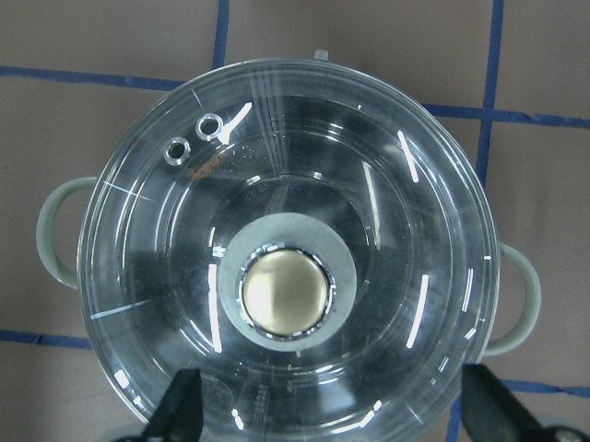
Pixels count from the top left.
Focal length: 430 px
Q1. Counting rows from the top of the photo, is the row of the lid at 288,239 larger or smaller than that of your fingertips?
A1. Smaller

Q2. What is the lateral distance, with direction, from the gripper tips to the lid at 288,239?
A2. Left 1.6 cm

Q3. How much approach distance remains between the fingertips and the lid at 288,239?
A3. 3.8 cm

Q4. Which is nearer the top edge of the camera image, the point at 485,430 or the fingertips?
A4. The fingertips

